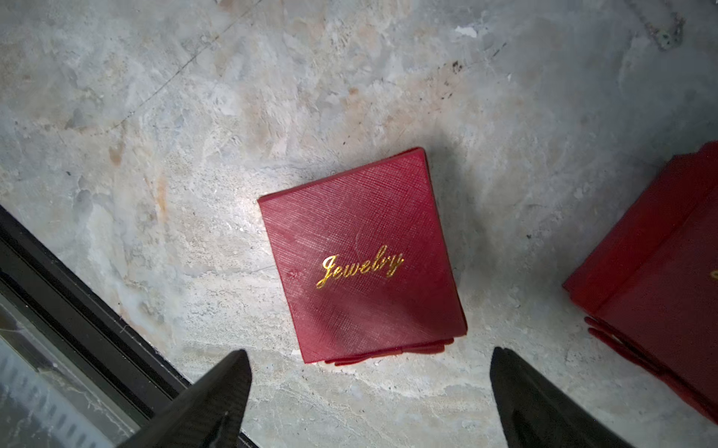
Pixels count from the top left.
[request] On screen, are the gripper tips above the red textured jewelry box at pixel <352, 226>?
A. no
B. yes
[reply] A
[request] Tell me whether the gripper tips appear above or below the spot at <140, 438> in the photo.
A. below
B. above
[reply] B
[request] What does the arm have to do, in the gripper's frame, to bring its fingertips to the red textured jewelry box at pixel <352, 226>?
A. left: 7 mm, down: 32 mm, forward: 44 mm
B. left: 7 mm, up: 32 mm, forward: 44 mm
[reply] B
